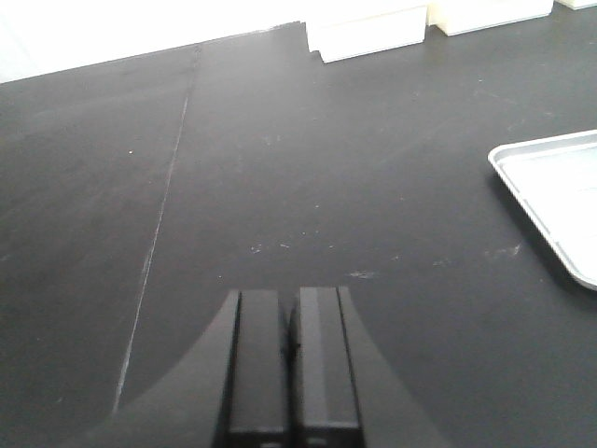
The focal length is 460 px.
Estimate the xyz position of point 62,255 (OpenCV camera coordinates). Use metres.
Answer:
(-0.178, 0.040, 0.361)

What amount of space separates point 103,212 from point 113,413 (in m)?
0.200

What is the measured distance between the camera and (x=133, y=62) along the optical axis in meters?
0.723

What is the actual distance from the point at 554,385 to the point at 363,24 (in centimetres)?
45.0

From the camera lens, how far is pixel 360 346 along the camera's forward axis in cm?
8.9

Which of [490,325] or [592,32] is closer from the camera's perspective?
[490,325]

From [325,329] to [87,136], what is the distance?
51.3 centimetres

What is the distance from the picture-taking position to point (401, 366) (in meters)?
0.237

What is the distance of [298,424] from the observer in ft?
0.239

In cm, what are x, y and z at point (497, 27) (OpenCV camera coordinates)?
(25.9, -22.0, 57.4)

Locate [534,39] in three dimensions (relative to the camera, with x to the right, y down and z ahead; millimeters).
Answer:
(280, -188, 526)

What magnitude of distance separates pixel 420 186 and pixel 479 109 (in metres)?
0.129

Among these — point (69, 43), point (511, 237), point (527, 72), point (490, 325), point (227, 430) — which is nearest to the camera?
point (227, 430)

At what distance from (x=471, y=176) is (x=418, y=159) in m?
0.048

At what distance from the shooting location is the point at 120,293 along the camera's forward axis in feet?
1.032

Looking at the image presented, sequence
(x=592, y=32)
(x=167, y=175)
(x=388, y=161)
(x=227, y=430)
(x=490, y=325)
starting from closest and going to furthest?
(x=227, y=430), (x=490, y=325), (x=388, y=161), (x=167, y=175), (x=592, y=32)

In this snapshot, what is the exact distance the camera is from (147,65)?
27.50 inches

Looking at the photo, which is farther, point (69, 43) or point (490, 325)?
point (69, 43)

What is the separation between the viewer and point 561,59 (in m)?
0.477

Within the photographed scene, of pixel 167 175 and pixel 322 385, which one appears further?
pixel 167 175

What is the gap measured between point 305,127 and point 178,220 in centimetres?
16.5

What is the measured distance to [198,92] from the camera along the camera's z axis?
583mm

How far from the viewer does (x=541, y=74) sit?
0.458 m
